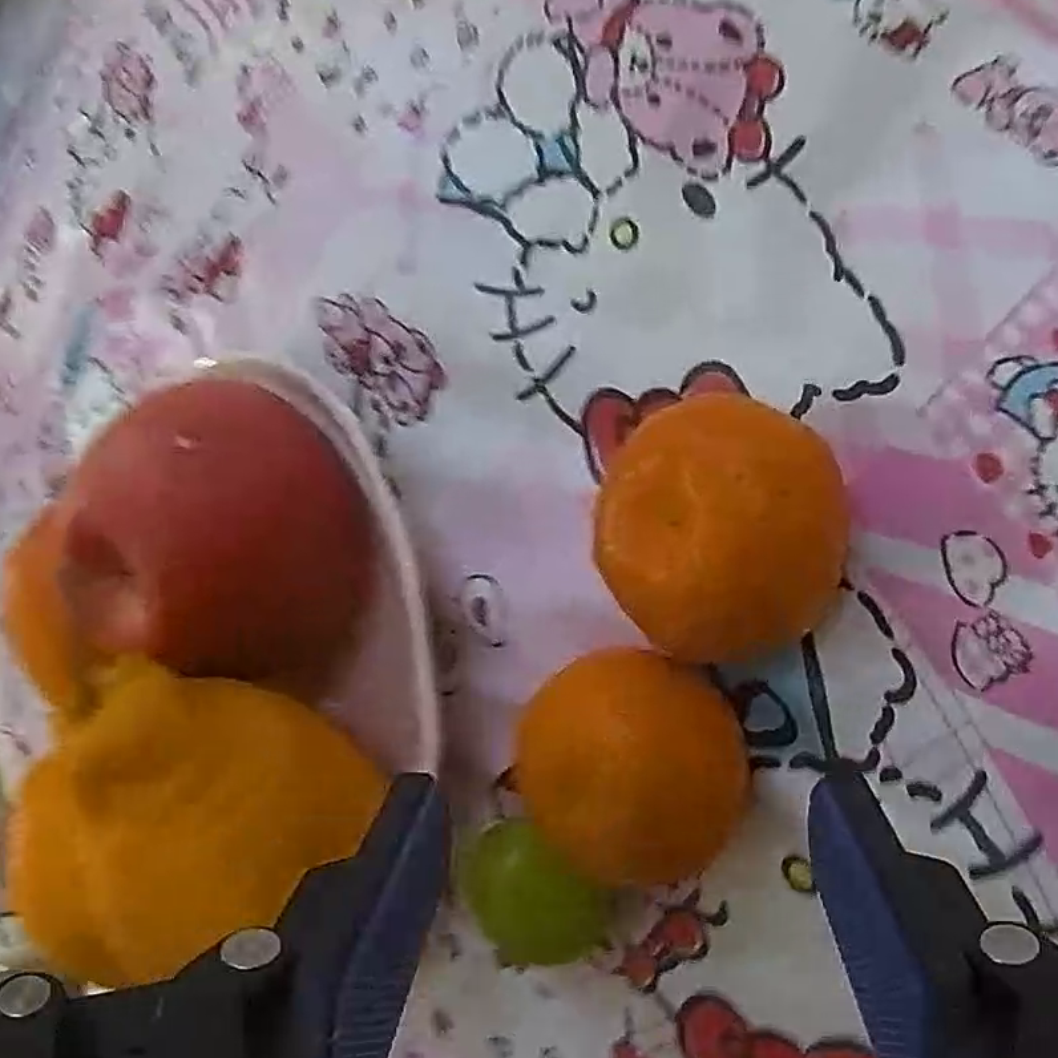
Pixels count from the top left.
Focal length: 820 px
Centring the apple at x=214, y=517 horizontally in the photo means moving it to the right.
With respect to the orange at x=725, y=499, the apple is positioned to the left in the frame.
